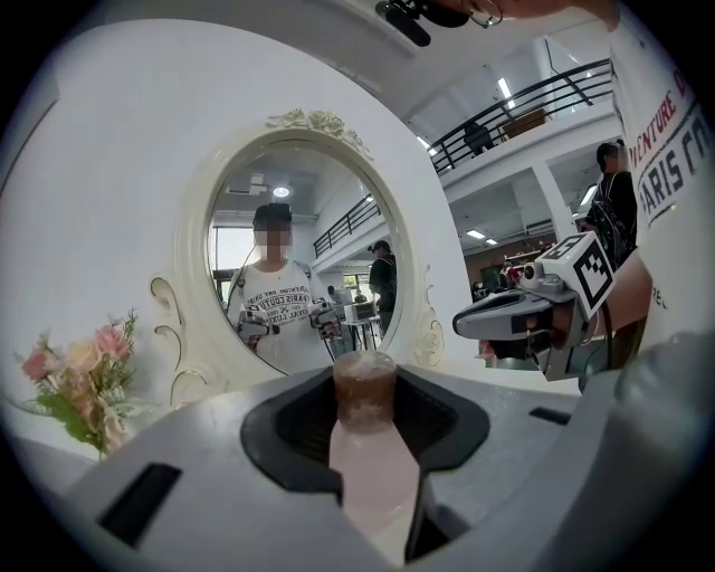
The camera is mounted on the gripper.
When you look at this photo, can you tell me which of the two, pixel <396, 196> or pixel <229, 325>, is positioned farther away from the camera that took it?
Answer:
In this photo, of pixel <396, 196> and pixel <229, 325>, the more distant one is pixel <396, 196>.
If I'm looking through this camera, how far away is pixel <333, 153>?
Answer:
Measured from the camera, pixel <333, 153> is 0.408 metres away.
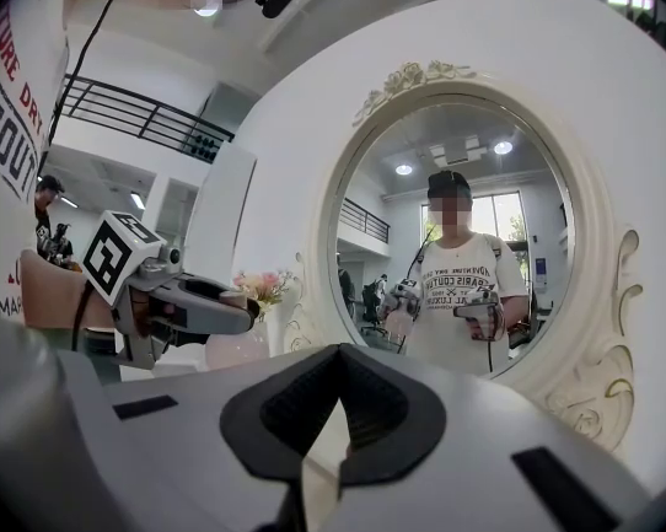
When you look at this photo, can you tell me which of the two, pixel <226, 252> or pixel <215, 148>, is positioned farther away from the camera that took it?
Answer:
In this photo, of pixel <226, 252> and pixel <215, 148>, the more distant one is pixel <215, 148>.
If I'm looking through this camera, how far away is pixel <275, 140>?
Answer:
Measured from the camera, pixel <275, 140> is 0.903 metres away.
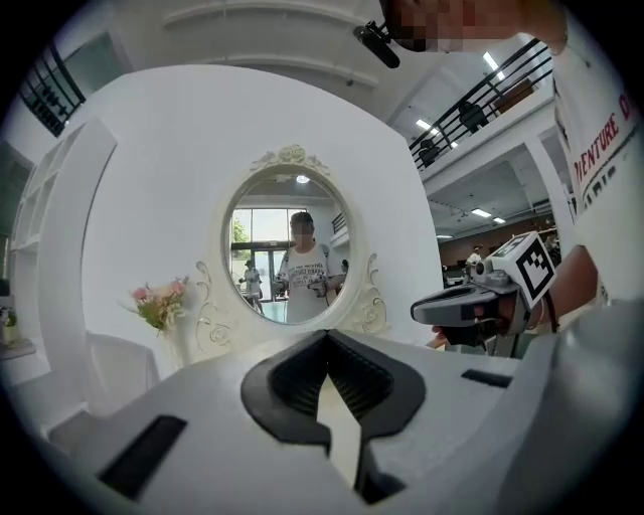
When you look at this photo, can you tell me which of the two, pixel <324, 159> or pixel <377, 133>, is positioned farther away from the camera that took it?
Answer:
In this photo, of pixel <324, 159> and pixel <377, 133>, the more distant one is pixel <377, 133>.
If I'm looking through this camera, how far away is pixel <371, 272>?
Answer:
Measured from the camera, pixel <371, 272> is 0.562 metres away.
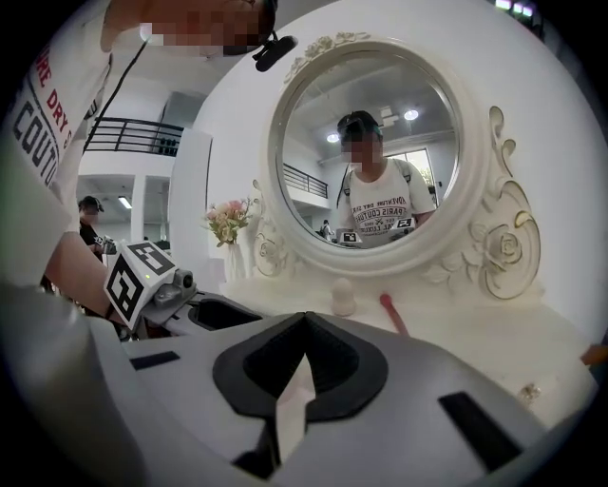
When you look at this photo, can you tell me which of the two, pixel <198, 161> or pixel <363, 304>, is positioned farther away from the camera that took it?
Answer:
In this photo, of pixel <198, 161> and pixel <363, 304>, the more distant one is pixel <198, 161>.
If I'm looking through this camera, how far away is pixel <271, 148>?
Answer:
Measured from the camera, pixel <271, 148> is 0.395 metres away.
